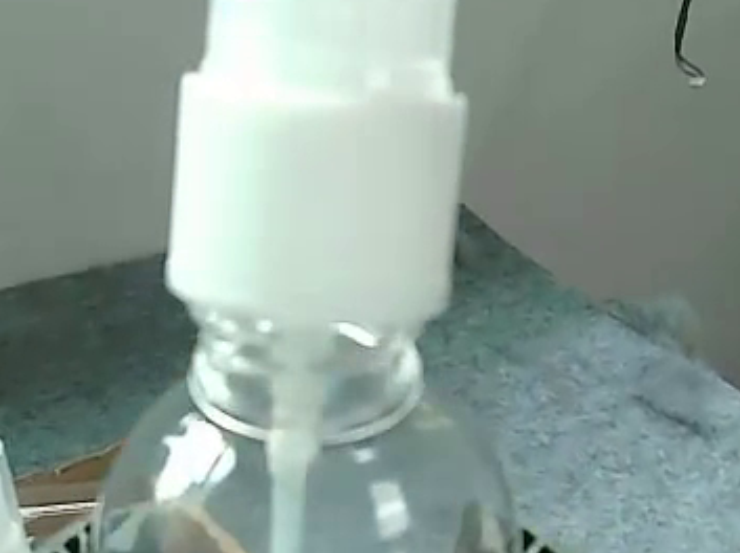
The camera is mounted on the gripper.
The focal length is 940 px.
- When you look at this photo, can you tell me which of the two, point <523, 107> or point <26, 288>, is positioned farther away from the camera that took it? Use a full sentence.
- From the camera's viewpoint, the farther of point <523, 107> and point <26, 288> is point <523, 107>.
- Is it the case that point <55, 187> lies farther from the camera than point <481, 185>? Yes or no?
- No.
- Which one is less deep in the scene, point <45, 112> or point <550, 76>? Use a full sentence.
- In the comparison between point <45, 112> and point <550, 76>, the closer to the camera is point <45, 112>.
